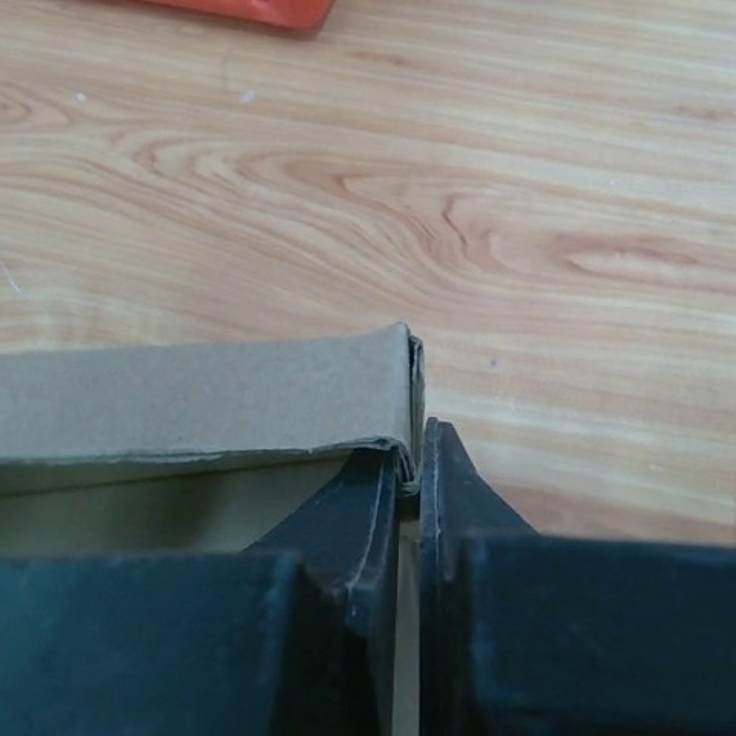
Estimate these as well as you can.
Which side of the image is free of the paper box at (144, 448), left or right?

right

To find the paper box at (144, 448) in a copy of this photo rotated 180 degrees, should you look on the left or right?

right

